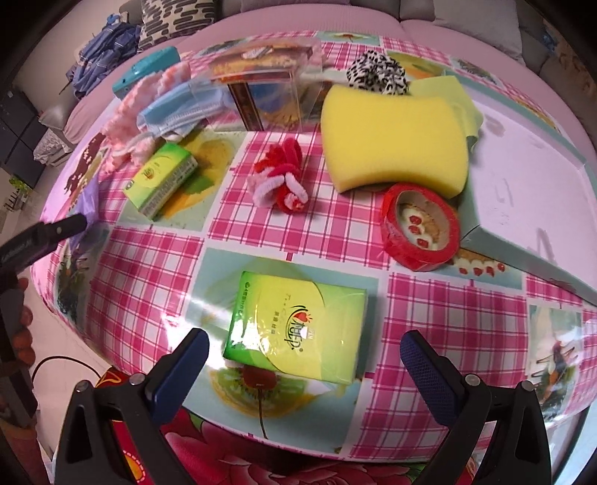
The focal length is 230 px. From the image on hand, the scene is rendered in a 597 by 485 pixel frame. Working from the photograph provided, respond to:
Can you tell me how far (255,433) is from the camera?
109 mm

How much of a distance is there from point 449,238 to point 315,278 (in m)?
0.09

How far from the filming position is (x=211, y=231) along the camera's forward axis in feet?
0.49

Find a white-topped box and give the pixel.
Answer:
[529, 190]

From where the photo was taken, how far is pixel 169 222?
15.8cm

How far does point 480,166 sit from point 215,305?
23.9 centimetres

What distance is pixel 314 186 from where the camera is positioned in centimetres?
15.4

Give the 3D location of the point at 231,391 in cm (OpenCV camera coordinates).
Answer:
(-4.2, 7.5, 11.5)

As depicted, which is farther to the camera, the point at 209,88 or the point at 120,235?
the point at 120,235

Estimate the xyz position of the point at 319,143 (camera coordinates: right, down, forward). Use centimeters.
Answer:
(1.4, -9.8, 16.8)

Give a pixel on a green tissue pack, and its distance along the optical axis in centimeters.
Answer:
(296, 327), 10.0 centimeters

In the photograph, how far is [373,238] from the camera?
138 millimetres

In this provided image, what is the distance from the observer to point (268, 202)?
13.9 cm

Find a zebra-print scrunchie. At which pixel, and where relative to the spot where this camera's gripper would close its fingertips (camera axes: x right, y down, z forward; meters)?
(377, 76), offset (0.063, -0.197, 0.011)

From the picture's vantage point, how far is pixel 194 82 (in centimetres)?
13.2

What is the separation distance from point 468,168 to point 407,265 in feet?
0.26

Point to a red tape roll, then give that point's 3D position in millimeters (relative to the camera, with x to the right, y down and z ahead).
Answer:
(419,227), at (78, -24, 138)

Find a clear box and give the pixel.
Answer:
(269, 86)

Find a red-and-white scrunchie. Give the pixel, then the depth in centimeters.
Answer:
(282,179), 13.3 centimeters

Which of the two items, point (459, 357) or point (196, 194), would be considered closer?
point (459, 357)

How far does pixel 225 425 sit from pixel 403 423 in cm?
10.7

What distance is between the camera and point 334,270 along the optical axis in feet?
0.44
